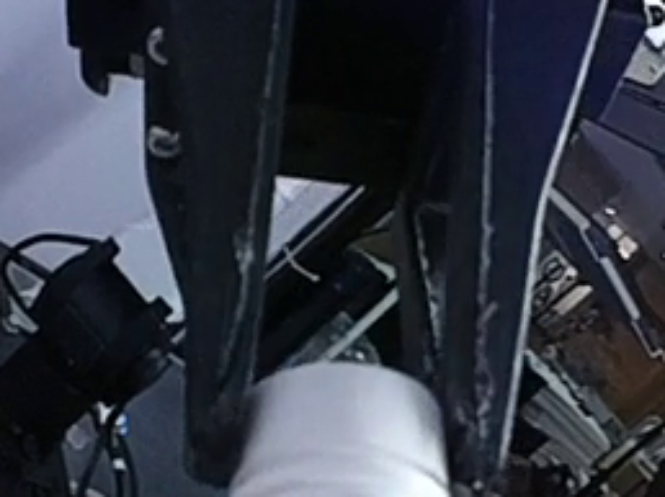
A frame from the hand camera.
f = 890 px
Find the distance between pixel (323, 310) and the camera. In millimetres, please.
approx. 913 millimeters

Estimate depth: pixel (274, 150). In millimetres, please.
approx. 107 millimeters

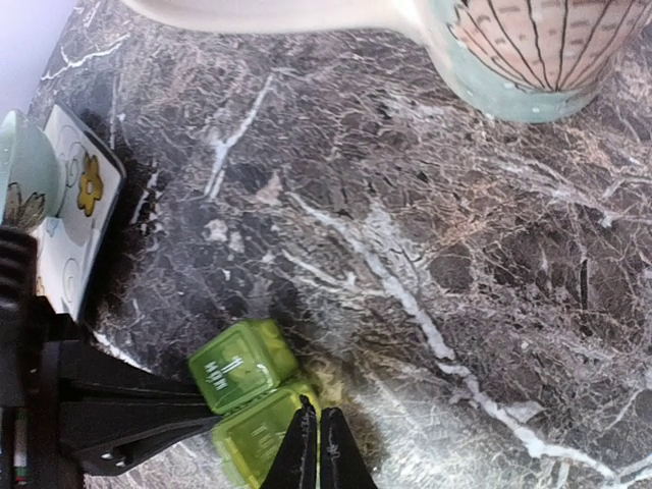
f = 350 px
Find the distance between pixel (299, 90) and the camera. In millimetres, please.
approx. 152 millimeters

Estimate depth: pixel (578, 285). In millimetres, please.
approx. 96 millimeters

